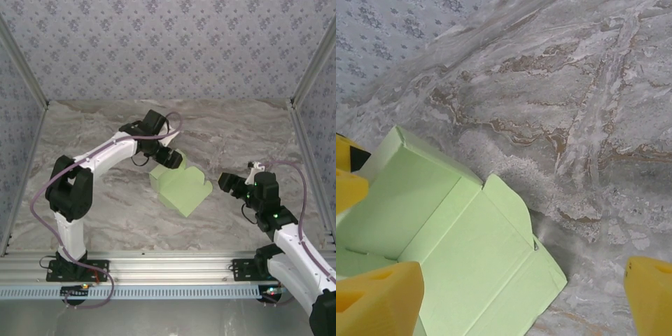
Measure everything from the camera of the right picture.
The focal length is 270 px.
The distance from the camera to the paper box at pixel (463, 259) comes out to 11.0 inches.
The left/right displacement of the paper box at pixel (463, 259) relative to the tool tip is 2.3 inches to the left.
